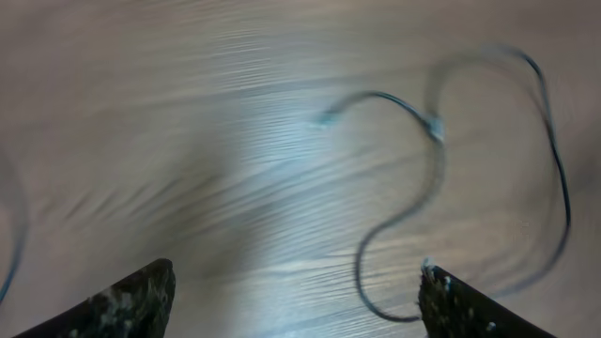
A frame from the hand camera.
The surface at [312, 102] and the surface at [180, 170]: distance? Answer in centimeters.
17.5cm.
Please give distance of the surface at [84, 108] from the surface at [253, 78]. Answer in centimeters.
18.9cm.
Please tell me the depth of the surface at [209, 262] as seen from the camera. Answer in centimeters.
35.2cm.
